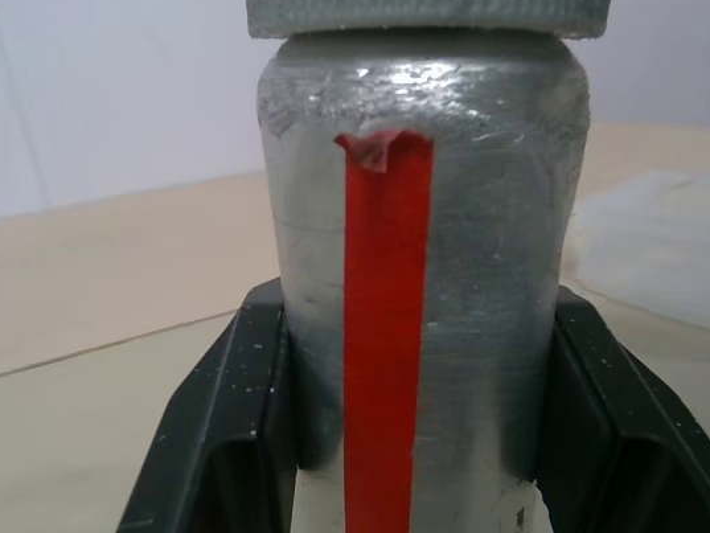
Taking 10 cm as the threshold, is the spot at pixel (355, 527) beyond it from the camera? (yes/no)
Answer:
no
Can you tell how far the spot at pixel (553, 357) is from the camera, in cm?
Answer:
7.2 cm
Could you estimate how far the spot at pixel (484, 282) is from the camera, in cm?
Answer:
6.0 cm
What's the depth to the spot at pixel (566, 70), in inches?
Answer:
2.4 in
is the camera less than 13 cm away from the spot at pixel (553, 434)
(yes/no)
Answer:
yes
